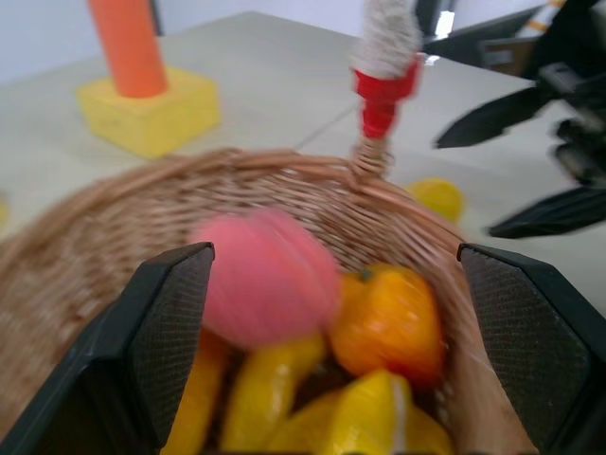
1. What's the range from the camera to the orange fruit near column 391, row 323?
Approximately 0.160 m.
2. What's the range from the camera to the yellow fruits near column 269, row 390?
Approximately 0.160 m.
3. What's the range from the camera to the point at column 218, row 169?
Approximately 0.188 m.
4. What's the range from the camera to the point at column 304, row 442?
Approximately 0.131 m.
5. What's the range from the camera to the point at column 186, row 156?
Approximately 0.184 m.
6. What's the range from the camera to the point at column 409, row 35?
Approximately 0.127 m.
